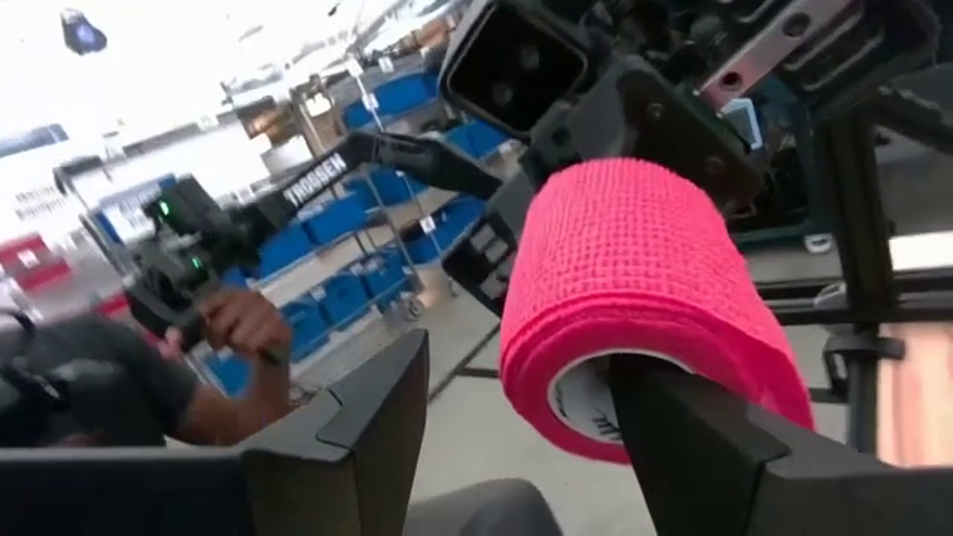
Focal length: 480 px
The side-to-side move that centers the gripper on the red bandage roll at (630, 282) is 1.4 centimetres right.
For the arm to point straight at the red bandage roll at (630, 282), its up/down shift in the gripper's own frame is 2.7 centimetres up.
The distance from the camera to the red bandage roll at (630, 282) is 7.6 centimetres.
